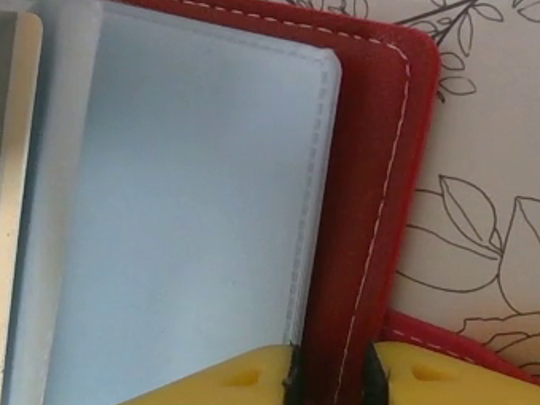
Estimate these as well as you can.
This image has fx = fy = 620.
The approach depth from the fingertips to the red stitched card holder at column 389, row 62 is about 1.7 cm.
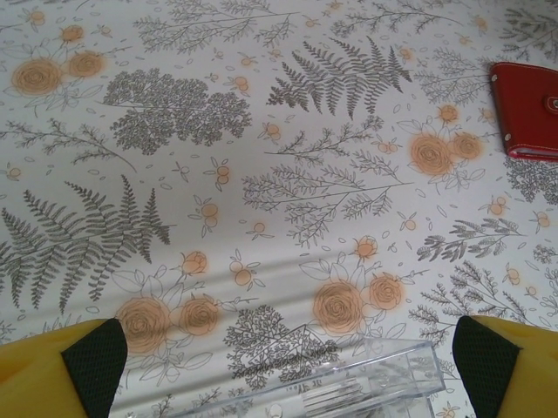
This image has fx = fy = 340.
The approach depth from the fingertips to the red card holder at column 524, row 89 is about 29.6 cm.
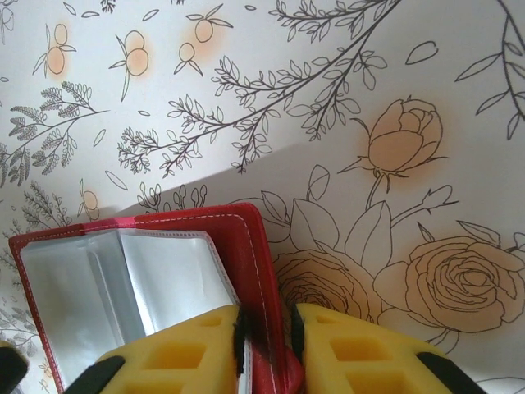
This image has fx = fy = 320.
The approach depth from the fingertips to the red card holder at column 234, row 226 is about 1.1 cm.
